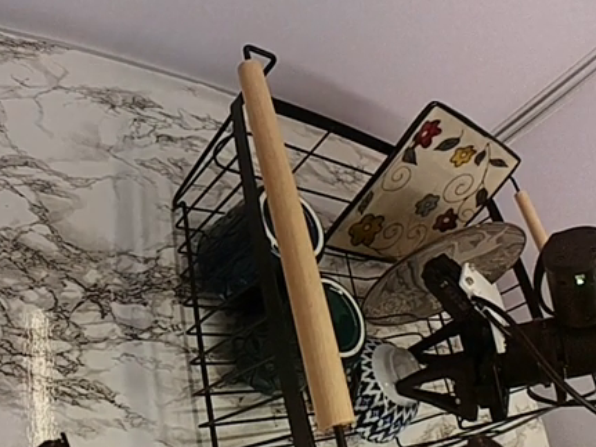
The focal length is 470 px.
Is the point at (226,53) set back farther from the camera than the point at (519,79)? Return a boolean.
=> False
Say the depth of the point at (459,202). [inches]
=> Approximately 23.3in
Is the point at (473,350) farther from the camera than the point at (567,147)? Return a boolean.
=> False
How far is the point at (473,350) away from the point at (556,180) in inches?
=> Approximately 24.9in
